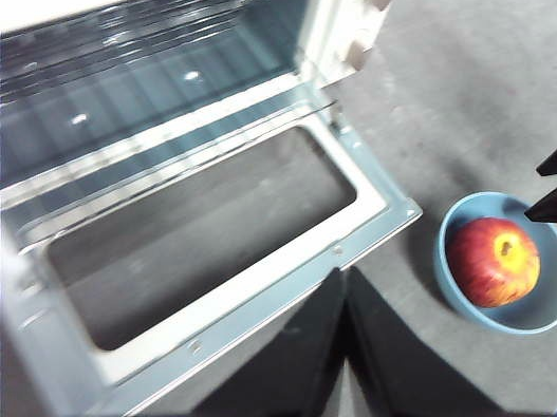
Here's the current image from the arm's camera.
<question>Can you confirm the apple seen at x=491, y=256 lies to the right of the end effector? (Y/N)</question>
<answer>Y</answer>
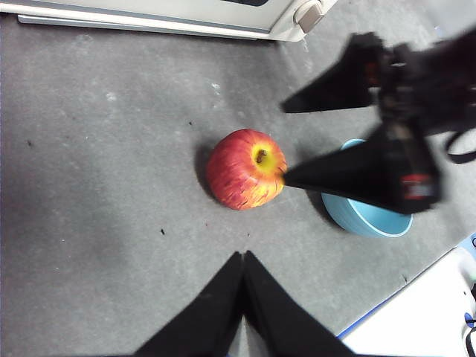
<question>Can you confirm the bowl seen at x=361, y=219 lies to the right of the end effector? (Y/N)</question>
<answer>Y</answer>
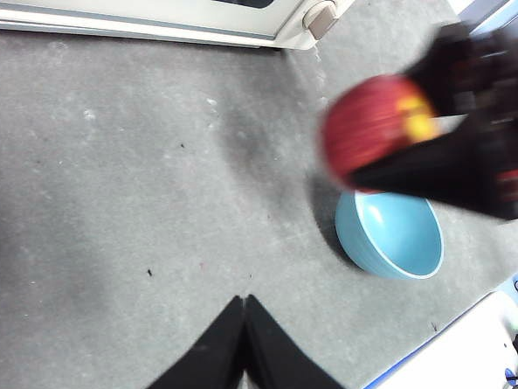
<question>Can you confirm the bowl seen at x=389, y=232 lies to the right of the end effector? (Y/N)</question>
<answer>Y</answer>
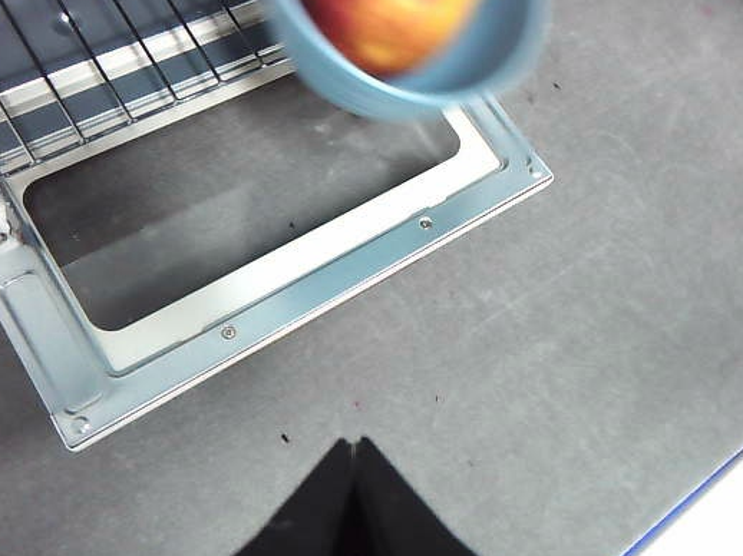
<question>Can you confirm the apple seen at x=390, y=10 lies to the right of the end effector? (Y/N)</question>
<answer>Y</answer>
